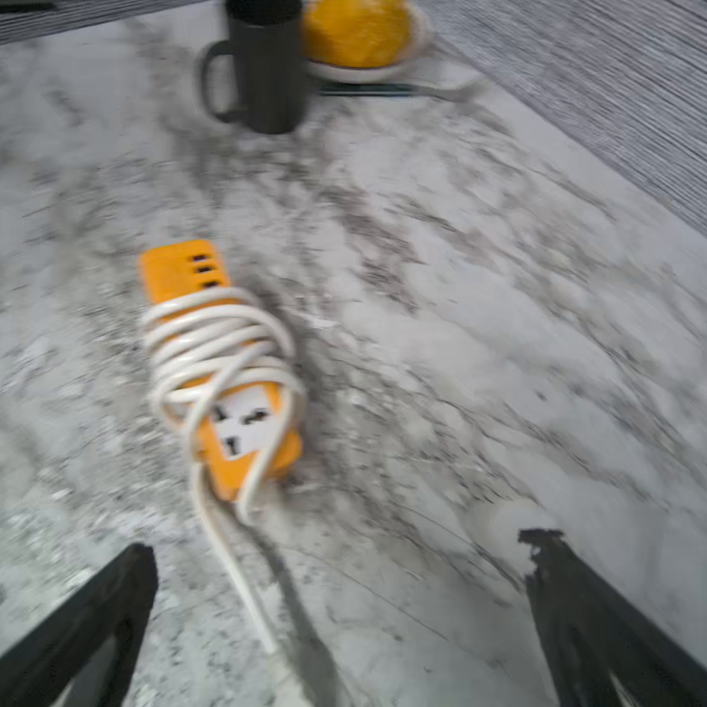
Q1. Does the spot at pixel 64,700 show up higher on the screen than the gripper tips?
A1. Nope

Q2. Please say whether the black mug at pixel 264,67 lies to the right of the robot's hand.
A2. Nope

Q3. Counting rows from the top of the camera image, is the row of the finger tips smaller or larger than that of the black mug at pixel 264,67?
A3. Larger

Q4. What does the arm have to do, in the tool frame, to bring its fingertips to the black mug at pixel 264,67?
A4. 8.2 cm to the left / 13.9 cm up / 38.0 cm forward

